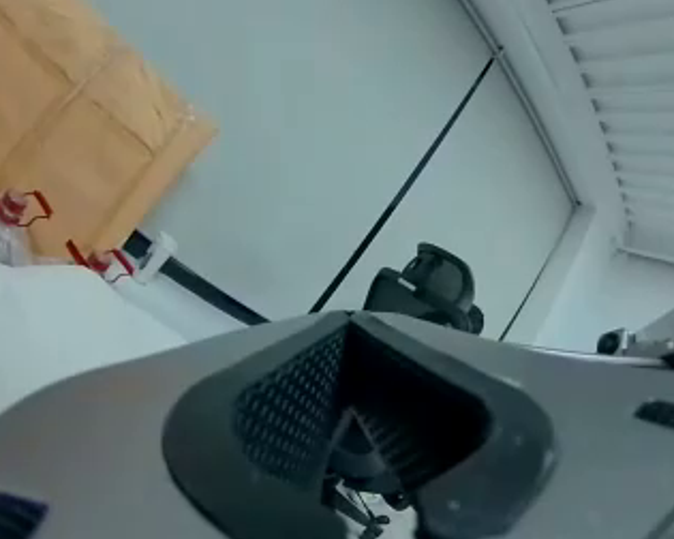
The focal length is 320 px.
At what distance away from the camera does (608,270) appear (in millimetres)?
2919

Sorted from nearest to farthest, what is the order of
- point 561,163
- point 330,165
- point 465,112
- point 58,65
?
point 58,65 → point 330,165 → point 465,112 → point 561,163

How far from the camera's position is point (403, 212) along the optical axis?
5.423 ft

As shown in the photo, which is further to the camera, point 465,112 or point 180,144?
point 465,112

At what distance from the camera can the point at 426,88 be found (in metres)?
1.464

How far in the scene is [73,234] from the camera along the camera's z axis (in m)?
0.846

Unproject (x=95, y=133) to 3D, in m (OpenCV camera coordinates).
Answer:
(-0.731, -0.350, 0.770)

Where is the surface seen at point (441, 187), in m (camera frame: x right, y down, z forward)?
(0.594, -0.442, 1.717)

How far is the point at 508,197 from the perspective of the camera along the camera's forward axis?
2.020 metres

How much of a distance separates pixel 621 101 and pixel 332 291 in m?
2.352

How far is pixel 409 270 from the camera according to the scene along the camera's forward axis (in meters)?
1.106

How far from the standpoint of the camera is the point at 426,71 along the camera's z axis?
4.681ft

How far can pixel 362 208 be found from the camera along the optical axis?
1.548 metres

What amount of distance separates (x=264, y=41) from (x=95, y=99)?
2.314ft

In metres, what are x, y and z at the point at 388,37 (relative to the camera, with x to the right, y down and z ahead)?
(0.255, -1.112, 1.268)

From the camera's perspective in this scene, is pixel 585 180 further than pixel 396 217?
Yes

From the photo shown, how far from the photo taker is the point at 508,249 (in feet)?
7.198

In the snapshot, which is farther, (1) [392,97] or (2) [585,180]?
(2) [585,180]

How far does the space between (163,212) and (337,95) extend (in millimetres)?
894

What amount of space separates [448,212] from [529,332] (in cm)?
142.4

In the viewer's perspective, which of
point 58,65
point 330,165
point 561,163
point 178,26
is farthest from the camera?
point 561,163

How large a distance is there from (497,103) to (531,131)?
1.504ft

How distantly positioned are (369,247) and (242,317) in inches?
27.10
